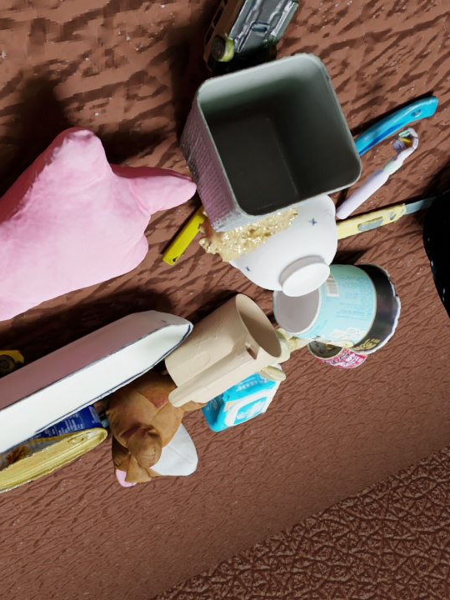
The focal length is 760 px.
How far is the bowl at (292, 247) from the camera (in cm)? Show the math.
Edges: (245, 276), (333, 202)
Real size parallel to the image plane ≈ 11.1 cm
Size in pixels = √((333 - 245)² + (276 - 202)²) = 115 px
Depth = focal length · real size / size in pixels = 760 · 11.1 / 115 = 73.4 cm
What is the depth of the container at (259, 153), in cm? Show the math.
Edges: (188, 166), (342, 111)
Real size parallel to the image plane ≈ 11.3 cm
Size in pixels = √((342 - 188)² + (166 - 111)²) = 164 px
Depth = focal length · real size / size in pixels = 760 · 11.3 / 164 = 52.4 cm
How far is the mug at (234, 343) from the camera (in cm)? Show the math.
Edges: (169, 399), (280, 340)
Real size parallel to the image plane ≈ 13.6 cm
Size in pixels = √((280 - 169)² + (399 - 340)²) = 126 px
Depth = focal length · real size / size in pixels = 760 · 13.6 / 126 = 82.0 cm
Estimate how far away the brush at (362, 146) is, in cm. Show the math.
Edges: (213, 253), (438, 100)
Real size parallel to the image plane ≈ 23.5 cm
Size in pixels = √((438 - 213)² + (253 - 100)²) = 272 px
Depth = focal length · real size / size in pixels = 760 · 23.5 / 272 = 65.7 cm
